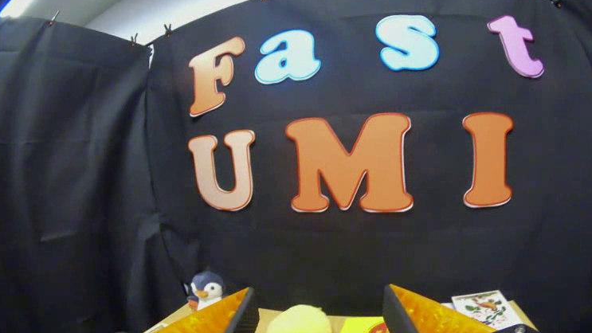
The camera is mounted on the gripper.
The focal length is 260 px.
Q: checking depth order, the penguin toy at pixel (204, 289) or the picture card at pixel (488, 307) nearer the camera?
A: picture card
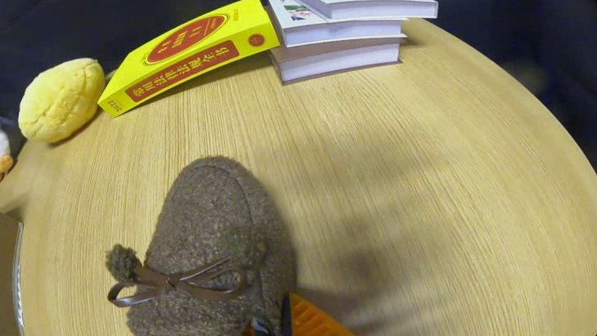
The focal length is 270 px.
Q: checking depth order, the round yellow plush at pixel (61, 99) or the pale wood-grain table at pixel (415, 212) nearer the camera?
A: pale wood-grain table
